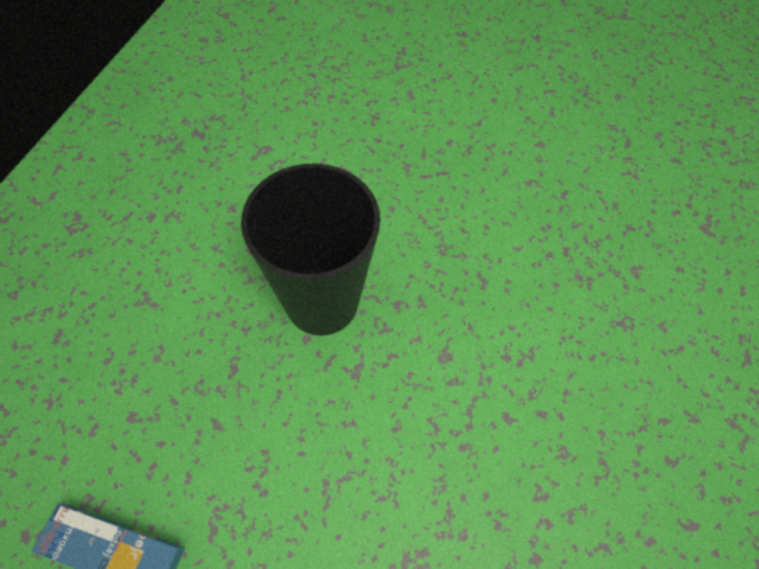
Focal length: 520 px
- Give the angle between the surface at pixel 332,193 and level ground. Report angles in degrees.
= 84
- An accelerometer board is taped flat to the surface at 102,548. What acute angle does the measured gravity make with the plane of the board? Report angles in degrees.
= 90
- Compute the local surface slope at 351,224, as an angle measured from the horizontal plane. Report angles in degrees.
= 84
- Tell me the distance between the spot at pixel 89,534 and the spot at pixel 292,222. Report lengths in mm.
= 210
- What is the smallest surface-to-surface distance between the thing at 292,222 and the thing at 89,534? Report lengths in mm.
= 145
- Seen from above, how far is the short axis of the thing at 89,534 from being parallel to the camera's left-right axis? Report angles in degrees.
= 77
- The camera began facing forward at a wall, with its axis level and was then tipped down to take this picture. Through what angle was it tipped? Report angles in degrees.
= 63
